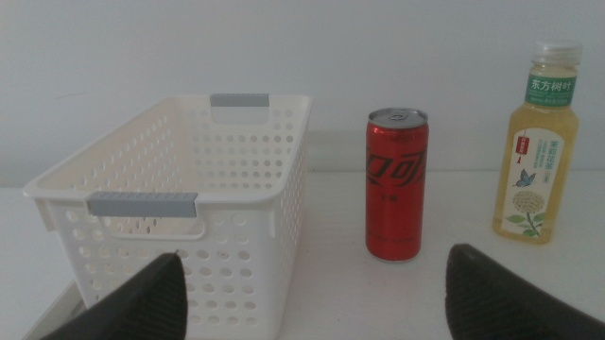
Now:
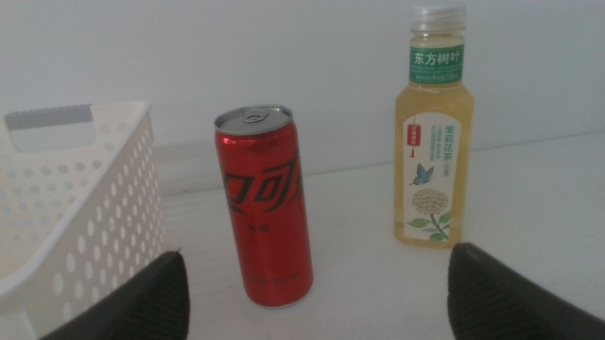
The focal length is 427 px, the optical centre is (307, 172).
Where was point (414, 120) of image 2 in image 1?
[524, 133]
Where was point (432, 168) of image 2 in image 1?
[534, 174]
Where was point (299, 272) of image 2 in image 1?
[412, 237]
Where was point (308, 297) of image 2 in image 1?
[415, 259]
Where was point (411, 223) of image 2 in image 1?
[509, 218]
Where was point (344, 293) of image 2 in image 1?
[444, 263]
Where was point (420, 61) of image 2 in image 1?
[536, 86]
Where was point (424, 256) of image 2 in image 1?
[516, 248]
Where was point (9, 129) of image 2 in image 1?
[211, 105]
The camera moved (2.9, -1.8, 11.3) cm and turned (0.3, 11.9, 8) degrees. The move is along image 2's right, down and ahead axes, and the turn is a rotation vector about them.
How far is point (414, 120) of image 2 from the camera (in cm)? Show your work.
In image 1: (524, 133)
Lens distortion: small
Corrected for the turn = (524, 133) rotated by (-0.3, -11.9, -8) degrees = (415, 116)
Shift in y = 116 - 120 = -4 px, too small to triangulate
Depth ≈ 33.4 cm
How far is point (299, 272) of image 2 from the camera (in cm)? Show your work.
In image 1: (412, 237)
Lens distortion: small
Corrected for the turn = (412, 237) rotated by (-0.3, -11.9, -8) degrees = (329, 229)
Shift in y = 229 - 272 = -43 px
Pixels from centre = 229 - 172 = 57 px
Depth = (focal length × move down - pixels from centre × move ahead) / shift = (427 × (-1.8) - 57 × 11.3) / (-43) = (-768.6 - 644.1) / (-43) = -1412.7 / (-43) = 32.9 cm
